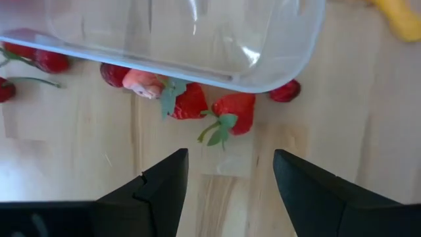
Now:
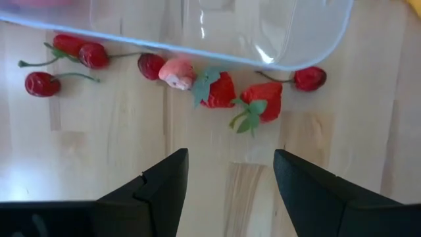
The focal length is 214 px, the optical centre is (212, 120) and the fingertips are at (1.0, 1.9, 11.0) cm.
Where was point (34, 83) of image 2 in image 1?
out of view
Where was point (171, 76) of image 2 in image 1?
[136, 85]
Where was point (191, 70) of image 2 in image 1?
[156, 79]
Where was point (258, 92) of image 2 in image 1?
[229, 104]
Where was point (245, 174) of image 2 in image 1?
[217, 185]
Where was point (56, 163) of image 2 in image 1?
[15, 171]
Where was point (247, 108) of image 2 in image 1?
[217, 120]
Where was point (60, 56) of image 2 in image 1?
[13, 58]
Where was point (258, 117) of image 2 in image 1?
[229, 130]
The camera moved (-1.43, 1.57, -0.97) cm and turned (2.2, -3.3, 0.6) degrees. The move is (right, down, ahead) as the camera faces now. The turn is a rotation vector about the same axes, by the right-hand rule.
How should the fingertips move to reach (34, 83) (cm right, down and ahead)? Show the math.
Match in image 1: out of view, so can't triangulate
Depth ≈ 18.5 cm
Right of the camera ≈ -15.6 cm
Down from the camera ≈ -3.2 cm
Offset = (right, down, depth) − fingertips = (-15.6, -3.2, 18.5) − (1.0, 1.9, 11.0) = (-16.6, -5.1, 7.5) cm
Between the fingers? no
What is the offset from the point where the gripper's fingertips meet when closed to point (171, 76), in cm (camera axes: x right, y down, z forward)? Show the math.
Match in image 1: (136, 85)
Lens distortion: small
Without the rotation = (136, 85) rotated by (-2.2, 3.3, -0.6) degrees = (150, 95)
Shift in x = 150 − 171 = -21 px
Pixels from centre = 150 − 212 = -62 px
Depth = (focal length × move right − pixels from centre × move ahead) ÷ shift = (214 × (-1.43) − (-62) × (-0.97)) ÷ (-21) = (-306.02 − 60.14) ÷ (-21) = -366.16 ÷ (-21) = 17.4 cm
Right of the camera = (x − centre x) × depth ÷ focal length = (171 − 212) × 17.4 ÷ 214 = -3.3 cm
Down from the camera = (y − centre y) × depth ÷ focal length = (76 − 120) × 17.4 ÷ 214 = -3.6 cm
Offset = (right, down, depth) − fingertips = (-3.3, -3.6, 17.4) − (1.0, 1.9, 11.0) = (-4.3, -5.5, 6.4) cm
Between the fingers? no
